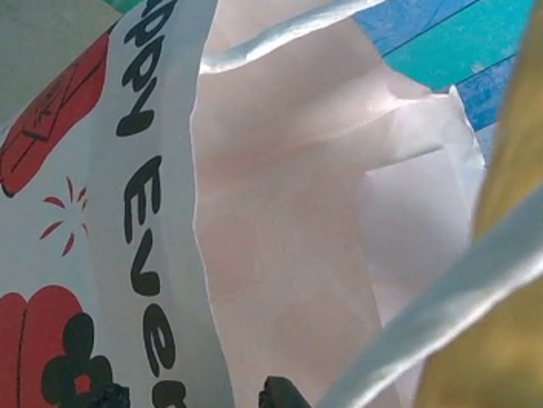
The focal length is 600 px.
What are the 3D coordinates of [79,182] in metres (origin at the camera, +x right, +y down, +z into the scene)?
(-0.051, -0.006, 0.155)

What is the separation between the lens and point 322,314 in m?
0.25

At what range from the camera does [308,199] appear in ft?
0.83

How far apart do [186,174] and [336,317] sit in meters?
0.14

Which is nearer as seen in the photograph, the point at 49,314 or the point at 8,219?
the point at 49,314

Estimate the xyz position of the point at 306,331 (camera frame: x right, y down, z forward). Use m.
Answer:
(0.014, 0.052, 0.249)

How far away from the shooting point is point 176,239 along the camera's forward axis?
4.64 inches

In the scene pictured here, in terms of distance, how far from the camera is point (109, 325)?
5.01 inches

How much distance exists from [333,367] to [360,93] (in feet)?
0.35

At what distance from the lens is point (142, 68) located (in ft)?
0.49

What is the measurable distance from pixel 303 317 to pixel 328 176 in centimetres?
5.9

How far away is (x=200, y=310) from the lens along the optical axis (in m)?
0.11

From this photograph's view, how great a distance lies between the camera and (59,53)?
17.29 inches

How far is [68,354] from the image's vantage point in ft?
0.45

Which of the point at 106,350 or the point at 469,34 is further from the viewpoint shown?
the point at 469,34

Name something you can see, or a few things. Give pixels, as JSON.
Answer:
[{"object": "cord handle", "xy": [494, 264]}]

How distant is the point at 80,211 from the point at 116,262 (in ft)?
0.08

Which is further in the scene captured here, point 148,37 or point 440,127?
point 440,127
